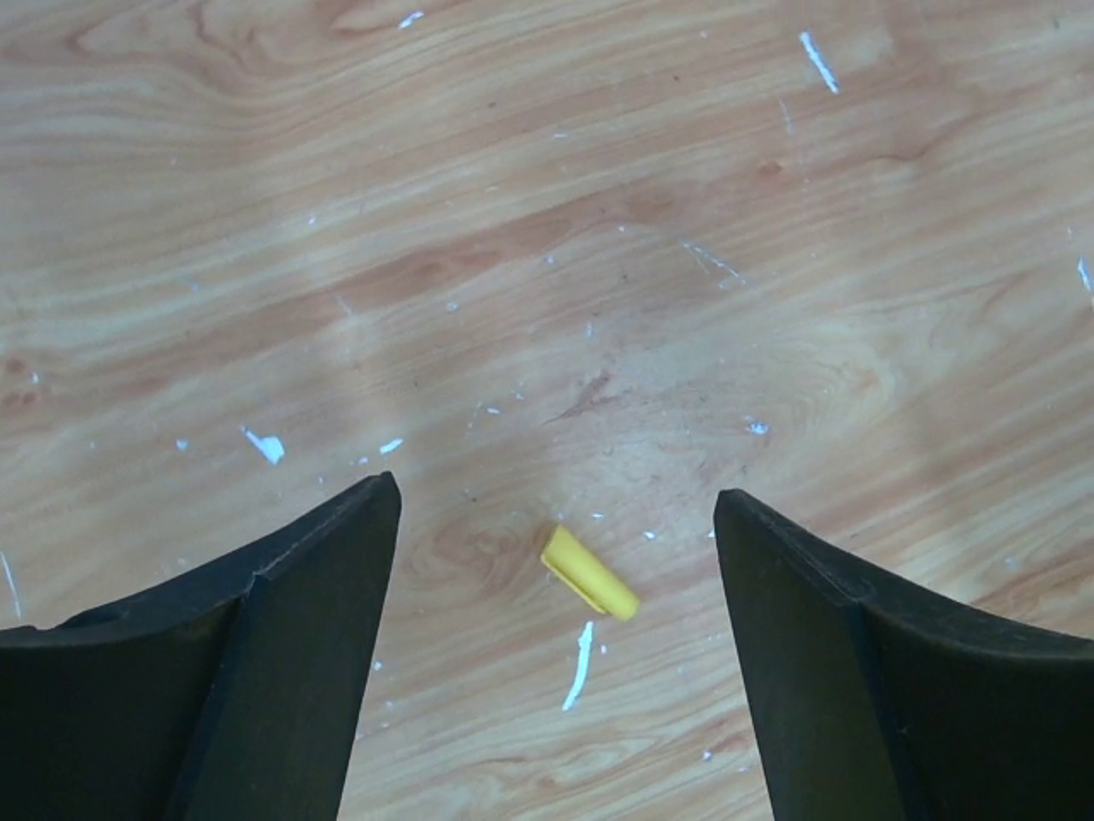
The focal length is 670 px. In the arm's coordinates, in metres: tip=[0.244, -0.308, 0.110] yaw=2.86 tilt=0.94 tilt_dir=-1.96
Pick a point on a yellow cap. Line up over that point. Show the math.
Yellow cap: pixel (571, 563)
Spot straight below the gripper: (520, 481)
Offset right in the picture ~ 0.019 m
Offset up in the picture ~ -0.029 m
Picture right, in the arm's axes = (cos(yaw), sin(yaw)) = (cos(2.86), sin(2.86)) = (-0.961, 0.278)
Picture up, in the arm's axes = (-sin(yaw), cos(yaw)) = (-0.278, -0.961)
Move = offset right * picture right + offset up * picture up = 0.019 * (-0.961, 0.278) + (-0.029) * (-0.278, -0.961) = (-0.010, 0.033) m
New position = tip + move = (0.244, -0.308) + (-0.010, 0.033) = (0.234, -0.275) m
Length of the move = sqrt((-0.010)**2 + 0.033**2) = 0.034 m
Already lined up (within 0.02 m)? 0.034 >= 0.02, so no
